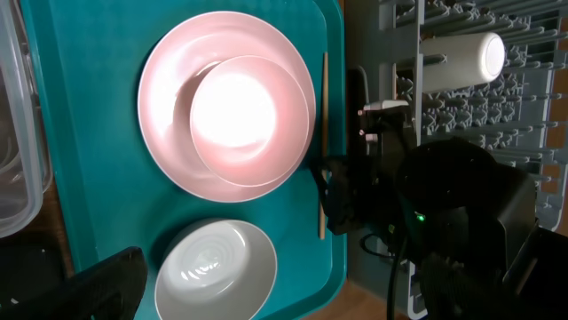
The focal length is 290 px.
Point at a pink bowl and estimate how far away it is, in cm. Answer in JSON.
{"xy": [249, 116], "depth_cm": 31.0}
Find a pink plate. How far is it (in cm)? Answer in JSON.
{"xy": [219, 36], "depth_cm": 28.1}
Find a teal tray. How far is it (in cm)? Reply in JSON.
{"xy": [95, 36], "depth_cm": 23.7}
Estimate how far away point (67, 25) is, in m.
0.227
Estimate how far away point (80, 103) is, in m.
0.238
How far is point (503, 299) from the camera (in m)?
0.063
